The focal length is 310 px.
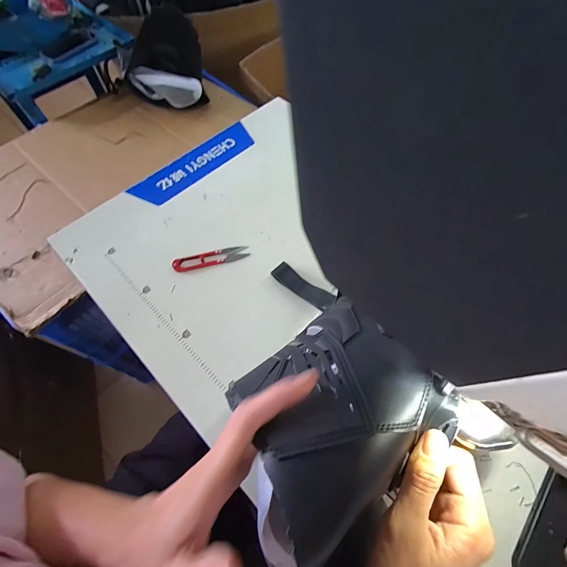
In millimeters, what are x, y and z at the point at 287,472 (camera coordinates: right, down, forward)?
(2, 107, 174)

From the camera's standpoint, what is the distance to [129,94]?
2.982ft

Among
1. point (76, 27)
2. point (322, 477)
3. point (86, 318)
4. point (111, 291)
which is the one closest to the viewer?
point (322, 477)

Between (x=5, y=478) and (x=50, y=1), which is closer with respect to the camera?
(x=5, y=478)

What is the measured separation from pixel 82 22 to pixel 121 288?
1019 millimetres

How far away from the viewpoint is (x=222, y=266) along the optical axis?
492 millimetres

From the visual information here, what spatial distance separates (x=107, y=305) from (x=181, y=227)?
0.178 meters

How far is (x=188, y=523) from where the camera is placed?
172 mm

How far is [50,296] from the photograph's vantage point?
23.90 inches

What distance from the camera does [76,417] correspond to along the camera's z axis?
0.901 m

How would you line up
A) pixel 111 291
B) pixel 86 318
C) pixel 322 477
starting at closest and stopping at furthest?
1. pixel 322 477
2. pixel 111 291
3. pixel 86 318

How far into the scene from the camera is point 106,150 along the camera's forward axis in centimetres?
79.2

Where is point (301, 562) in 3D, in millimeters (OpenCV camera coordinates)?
(9, 139, 153)

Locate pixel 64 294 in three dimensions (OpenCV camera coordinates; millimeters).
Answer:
(-429, 21, 605)

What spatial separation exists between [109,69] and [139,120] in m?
0.199

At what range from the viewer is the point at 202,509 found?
174mm

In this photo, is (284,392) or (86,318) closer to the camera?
(284,392)

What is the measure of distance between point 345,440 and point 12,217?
2.792 feet

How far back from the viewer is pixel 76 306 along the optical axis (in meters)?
0.671

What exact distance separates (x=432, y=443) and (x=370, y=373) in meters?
0.057

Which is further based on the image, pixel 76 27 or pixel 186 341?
pixel 76 27

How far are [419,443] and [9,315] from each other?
2.332 feet

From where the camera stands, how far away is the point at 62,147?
737mm
